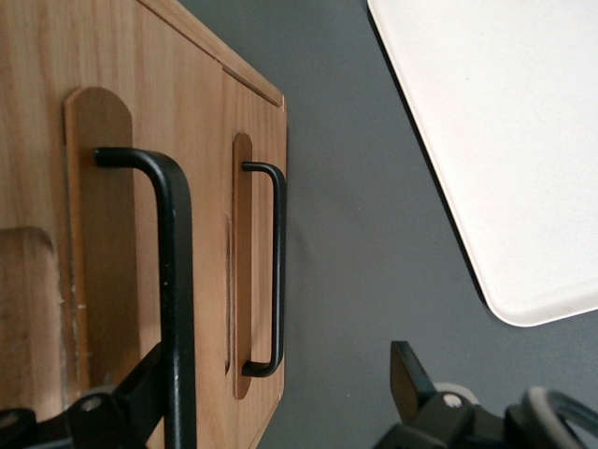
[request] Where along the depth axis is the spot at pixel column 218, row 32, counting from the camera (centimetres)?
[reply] 40.2 centimetres.
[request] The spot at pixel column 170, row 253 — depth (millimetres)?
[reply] 131 millimetres.
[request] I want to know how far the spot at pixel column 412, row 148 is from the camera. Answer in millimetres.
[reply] 370 millimetres.
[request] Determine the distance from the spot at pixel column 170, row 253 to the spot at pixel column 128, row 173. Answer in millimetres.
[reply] 45 millimetres.
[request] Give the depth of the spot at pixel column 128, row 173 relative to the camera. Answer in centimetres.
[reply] 15.0 centimetres.
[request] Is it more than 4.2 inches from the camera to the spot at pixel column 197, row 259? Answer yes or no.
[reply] Yes.
